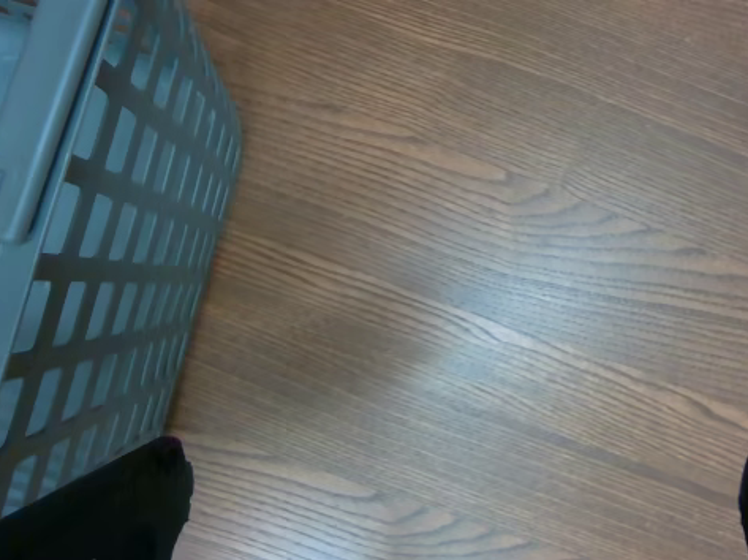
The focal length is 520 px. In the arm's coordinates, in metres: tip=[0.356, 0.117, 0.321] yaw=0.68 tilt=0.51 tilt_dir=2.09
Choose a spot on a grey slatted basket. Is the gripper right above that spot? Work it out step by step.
Grey slatted basket: pixel (81, 245)
Where the gripper would land: (402, 344)
Gap right in the image ≈ -0.131 m
Gap up in the image ≈ 0.052 m
Image right, in the arm's axes = (cos(yaw), sin(yaw)) = (cos(0.68), sin(0.68)) = (0.778, 0.629)
Image up, in the arm's axes = (-sin(yaw), cos(yaw)) = (-0.629, 0.778)
Move = gap right × image right + gap up × image up = -0.131 × (0.778, 0.629) + 0.052 × (-0.629, 0.778) = (-0.135, -0.042) m
New position = tip + move = (0.356, 0.117) + (-0.135, -0.042) = (0.221, 0.075) m
Length of the move = √((-0.135)² + (-0.042)²) = 0.141 m
Lined up (within 0.02 m)? 0.141 ≥ 0.02, so no
